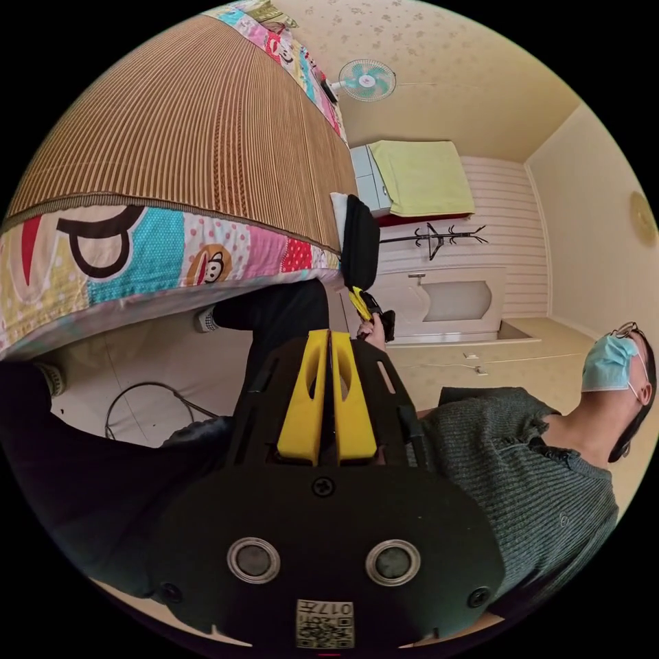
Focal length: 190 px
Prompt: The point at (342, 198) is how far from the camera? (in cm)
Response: 74.4 centimetres.

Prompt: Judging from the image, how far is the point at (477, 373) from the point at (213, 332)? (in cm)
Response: 184.7 centimetres.

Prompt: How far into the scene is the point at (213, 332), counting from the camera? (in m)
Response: 0.987 metres.

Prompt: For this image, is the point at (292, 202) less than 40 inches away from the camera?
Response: Yes.

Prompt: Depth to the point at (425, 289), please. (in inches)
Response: 99.8 inches.

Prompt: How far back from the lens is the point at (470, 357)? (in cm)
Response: 147.4 centimetres.

